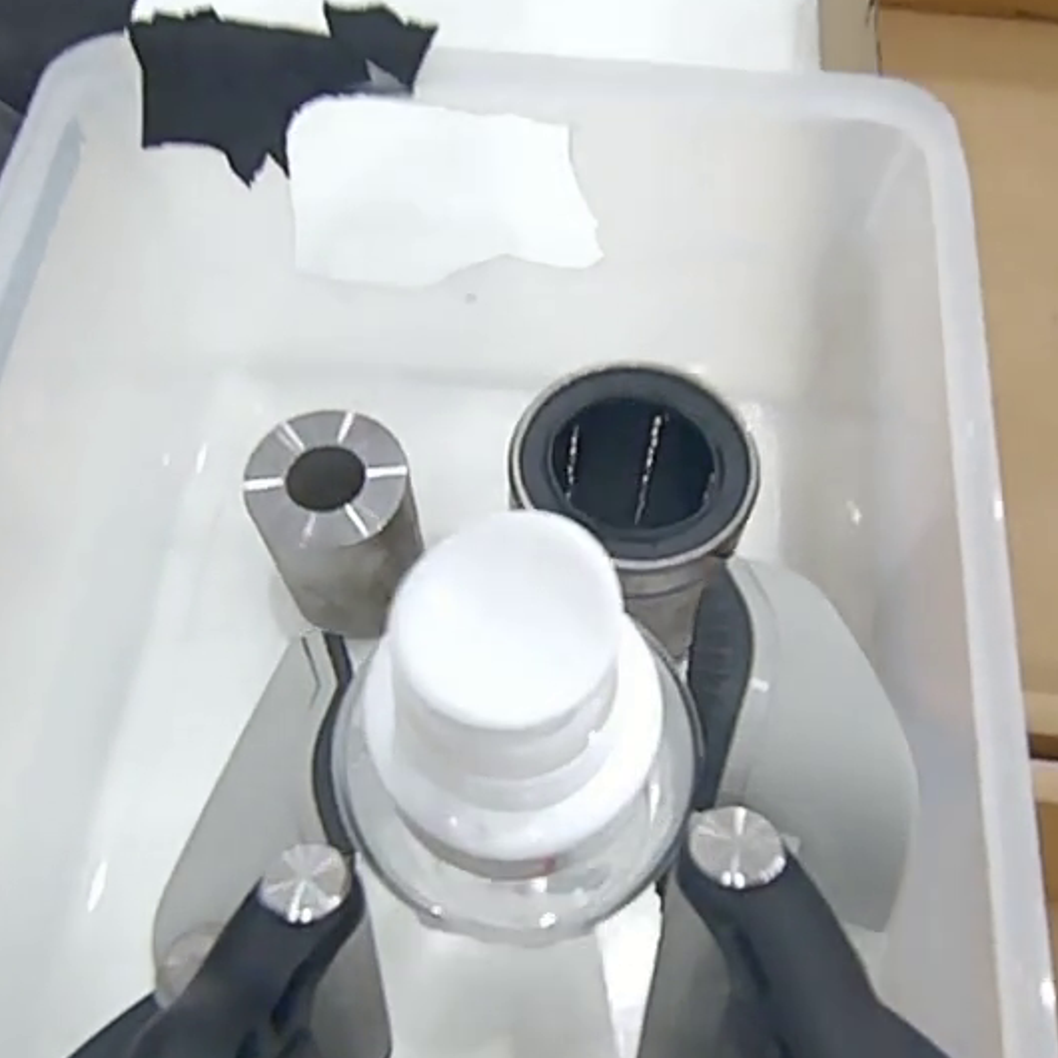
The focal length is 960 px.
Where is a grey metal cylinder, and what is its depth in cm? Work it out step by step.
Pixel: (334, 512)
Opposite edges: (264, 544), (413, 507)
Size in the image = √((413 - 264)² + (544 - 507)²) = 154 px
True size ≈ 3.4 cm
Depth = focal length × true size / size in the image = 960 × 3.4 / 154 = 21.2 cm
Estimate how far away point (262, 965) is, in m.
0.08
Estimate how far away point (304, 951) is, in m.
0.08
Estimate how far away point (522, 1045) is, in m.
0.22
